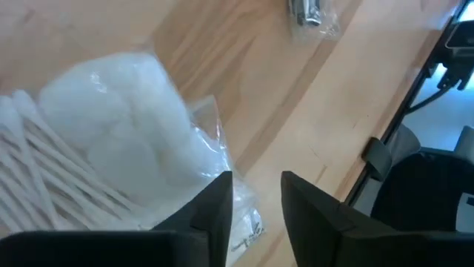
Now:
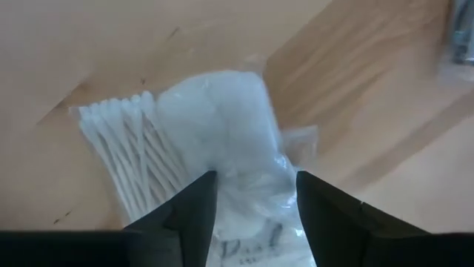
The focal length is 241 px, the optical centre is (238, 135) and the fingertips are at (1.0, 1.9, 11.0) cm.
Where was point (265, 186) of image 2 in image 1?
[186, 160]
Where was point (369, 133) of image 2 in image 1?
[257, 95]
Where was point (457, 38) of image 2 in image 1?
[295, 6]
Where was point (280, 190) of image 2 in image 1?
[202, 162]
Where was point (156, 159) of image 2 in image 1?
[52, 165]
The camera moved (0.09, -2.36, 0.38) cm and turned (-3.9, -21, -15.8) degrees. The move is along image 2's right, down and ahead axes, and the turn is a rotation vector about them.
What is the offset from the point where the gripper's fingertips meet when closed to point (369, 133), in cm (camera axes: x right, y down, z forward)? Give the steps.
Match in image 1: (257, 95)
Lens distortion: small
Corrected for the turn = (257, 95) rotated by (3.9, 21, 15.8) degrees = (367, 93)
Parallax in y = 93 − 133 = -40 px
Pixels from centre = 93 − 135 = -42 px
Depth = (focal length × move down − pixels from centre × move ahead) ÷ parallax = (241 × (-2.36) − (-42) × 0.38) ÷ (-40) = (-568.76 − (-15.96)) ÷ (-40) = -552.8 ÷ (-40) = 13.8 cm
Right of the camera = (x − centre x) × depth ÷ focal length = (369 − 238) × 13.8 ÷ 241 = 7.5 cm
Down from the camera = (y − centre y) × depth ÷ focal length = (133 − 135) × 13.8 ÷ 241 = -0.1 cm
From the fingertips = (right, down, depth) − fingertips = (7.5, -0.1, 13.8) − (1.0, 1.9, 11.0) = (6.5, -2.0, 2.8) cm
If I closed now, would that point be between the fingertips? no
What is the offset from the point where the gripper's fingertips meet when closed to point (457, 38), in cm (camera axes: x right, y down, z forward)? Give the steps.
Match in image 1: (295, 6)
Lens distortion: small
Corrected for the turn = (295, 6) rotated by (3.9, 21, 15.8) degrees = (455, -7)
Parallax in y = -7 − 38 = -45 px
Pixels from centre = -7 − 135 = -142 px
Depth = (focal length × move down − pixels from centre × move ahead) ÷ parallax = (241 × (-2.36) − (-142) × 0.38) ÷ (-45) = (-568.76 − (-53.96)) ÷ (-45) = -514.8 ÷ (-45) = 11.4 cm
Right of the camera ≈ 10.5 cm
Down from the camera ≈ -4.7 cm
From the fingertips = (right, down, depth) − fingertips = (10.5, -4.7, 11.4) − (1.0, 1.9, 11.0) = (9.5, -6.6, 0.4) cm
If I closed now, would that point be between the fingertips? no
